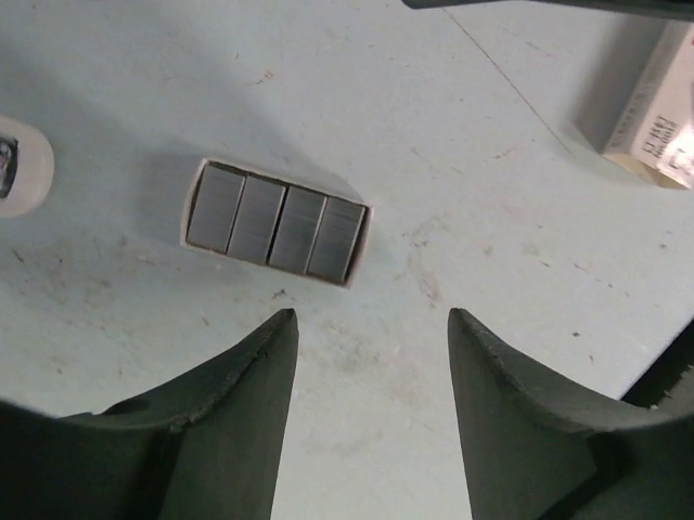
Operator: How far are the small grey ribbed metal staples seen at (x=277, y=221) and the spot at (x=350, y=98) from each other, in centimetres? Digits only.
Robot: 4.9
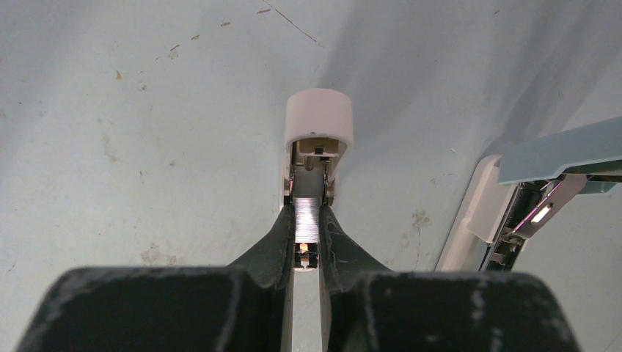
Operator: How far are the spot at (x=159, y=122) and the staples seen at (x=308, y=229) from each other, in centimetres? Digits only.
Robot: 9.2
